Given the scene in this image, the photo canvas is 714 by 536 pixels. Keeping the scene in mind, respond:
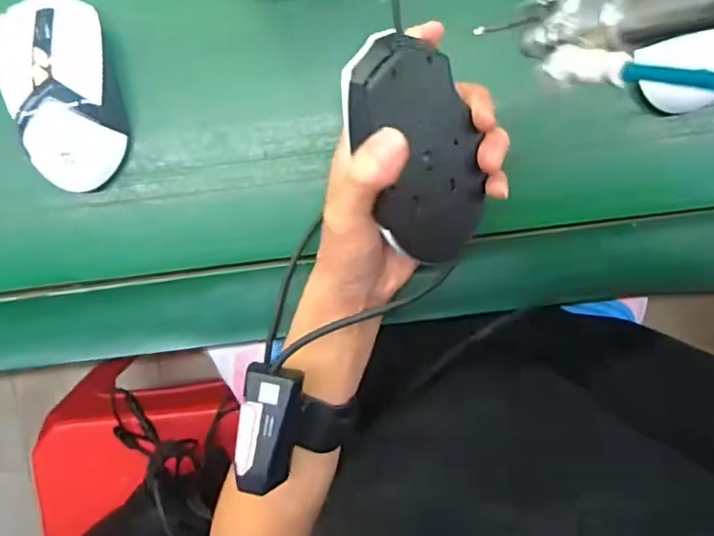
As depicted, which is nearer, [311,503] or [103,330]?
[311,503]

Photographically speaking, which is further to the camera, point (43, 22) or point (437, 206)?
point (43, 22)

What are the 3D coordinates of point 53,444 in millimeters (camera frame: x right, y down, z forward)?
(-380, 221, 722)

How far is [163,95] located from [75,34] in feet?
0.20

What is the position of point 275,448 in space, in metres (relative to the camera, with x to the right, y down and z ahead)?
(-0.046, 0.103, 0.329)

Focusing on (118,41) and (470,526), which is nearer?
(470,526)

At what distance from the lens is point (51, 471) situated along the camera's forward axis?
2.390 feet

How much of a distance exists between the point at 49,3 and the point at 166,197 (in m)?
0.14

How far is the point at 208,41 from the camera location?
0.38 metres

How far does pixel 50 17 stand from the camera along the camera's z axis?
362 millimetres

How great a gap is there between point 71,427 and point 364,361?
0.52m

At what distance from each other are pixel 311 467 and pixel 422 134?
23.9 centimetres

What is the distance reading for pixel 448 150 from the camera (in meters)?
0.30

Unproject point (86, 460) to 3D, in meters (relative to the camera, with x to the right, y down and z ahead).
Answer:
(-0.350, 0.249, 0.744)

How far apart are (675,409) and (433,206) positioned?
210mm

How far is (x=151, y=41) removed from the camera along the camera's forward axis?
388mm

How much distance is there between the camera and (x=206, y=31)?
383 mm

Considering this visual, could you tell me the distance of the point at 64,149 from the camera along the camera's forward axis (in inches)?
14.19

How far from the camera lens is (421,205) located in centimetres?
30.3

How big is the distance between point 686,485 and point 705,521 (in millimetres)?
21

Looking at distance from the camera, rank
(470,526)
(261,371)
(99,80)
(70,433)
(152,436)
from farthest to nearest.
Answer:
(70,433) → (152,436) → (99,80) → (261,371) → (470,526)

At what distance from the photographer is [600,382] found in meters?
0.41

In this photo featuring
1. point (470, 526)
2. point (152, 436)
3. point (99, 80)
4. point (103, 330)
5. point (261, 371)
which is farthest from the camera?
point (152, 436)
